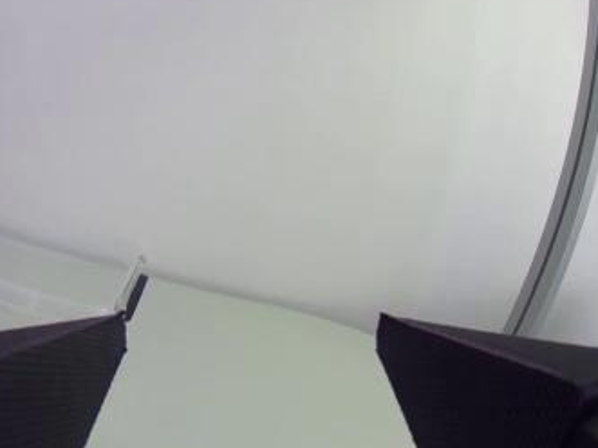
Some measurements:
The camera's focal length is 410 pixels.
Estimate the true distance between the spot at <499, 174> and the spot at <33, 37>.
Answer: 103.3 cm
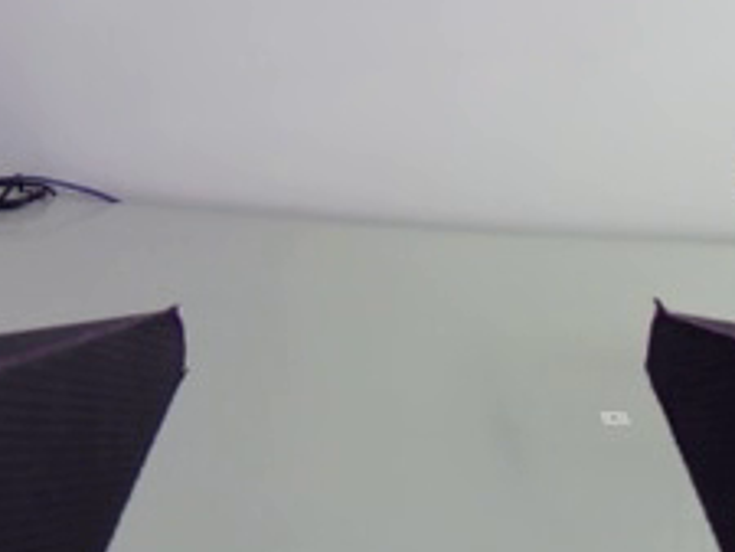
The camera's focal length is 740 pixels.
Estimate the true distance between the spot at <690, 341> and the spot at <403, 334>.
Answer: 47.3 cm
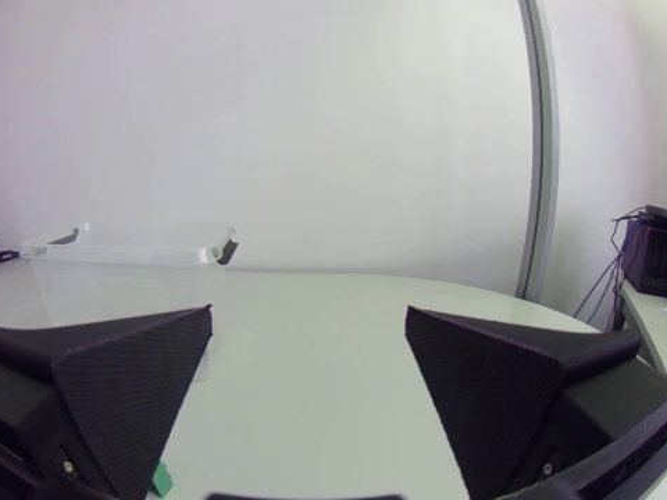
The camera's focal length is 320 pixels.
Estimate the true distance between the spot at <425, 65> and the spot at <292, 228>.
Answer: 57.4 cm
